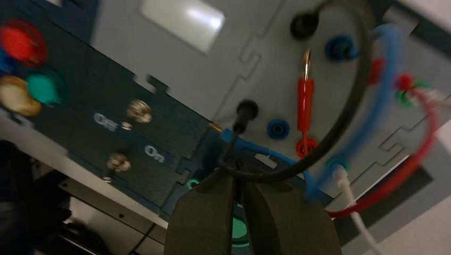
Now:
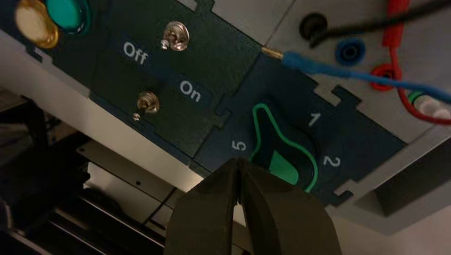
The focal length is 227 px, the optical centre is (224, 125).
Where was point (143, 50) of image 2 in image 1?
[112, 120]
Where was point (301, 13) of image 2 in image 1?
[237, 99]
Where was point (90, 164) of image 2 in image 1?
[72, 199]
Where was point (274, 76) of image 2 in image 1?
[222, 144]
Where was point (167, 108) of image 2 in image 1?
[136, 167]
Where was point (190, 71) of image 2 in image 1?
[152, 138]
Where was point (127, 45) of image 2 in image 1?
[97, 115]
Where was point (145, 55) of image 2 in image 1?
[114, 124]
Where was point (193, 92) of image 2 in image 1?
[157, 154]
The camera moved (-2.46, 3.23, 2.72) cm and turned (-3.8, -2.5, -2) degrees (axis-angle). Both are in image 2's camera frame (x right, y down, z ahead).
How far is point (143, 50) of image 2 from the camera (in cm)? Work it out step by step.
Match in image 1: (112, 120)
Lens distortion: small
Corrected for the turn = (112, 120) rotated by (3.8, 2.5, 2) degrees = (124, 101)
Parallax in y = 101 - 50 = 51 px
Pixels from centre = 101 - 125 = -24 px
Depth = (focal length · move down - pixels from centre · move ahead) / parallax = (227 · 3.23 - (-24) · 2.72) / 51 = (733.21 - (-65.28)) / 51 = 798.49 / 51 = 15.7 cm
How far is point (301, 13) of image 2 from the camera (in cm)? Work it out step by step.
Match in image 1: (237, 99)
Lens distortion: small
Corrected for the turn = (237, 99) rotated by (3.8, 2.5, 2) degrees = (248, 84)
Parallax in y = 84 - 13 = 71 px
Pixels from centre = 84 - 125 = -41 px
Depth = (focal length · move down - pixels from centre · move ahead) / parallax = (227 · 3.23 - (-41) · 2.72) / 71 = (733.21 - (-111.52)) / 71 = 844.73 / 71 = 11.9 cm
